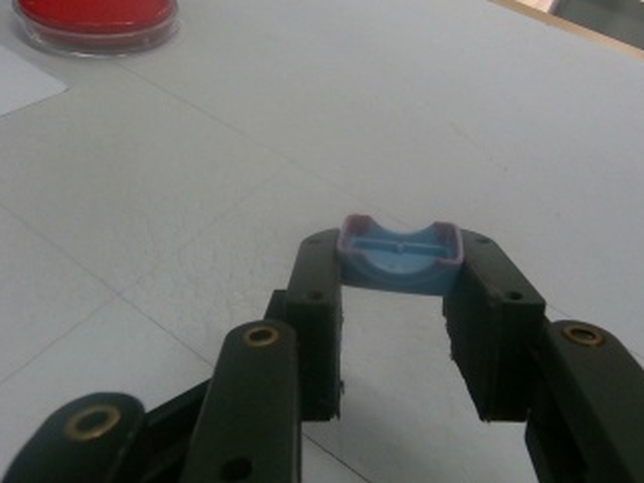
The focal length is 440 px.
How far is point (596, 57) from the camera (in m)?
0.34
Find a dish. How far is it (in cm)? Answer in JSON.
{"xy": [95, 21], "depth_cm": 22.2}
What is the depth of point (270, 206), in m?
0.18
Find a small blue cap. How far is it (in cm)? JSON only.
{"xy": [399, 252], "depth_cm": 8.1}
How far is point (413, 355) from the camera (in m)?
0.14
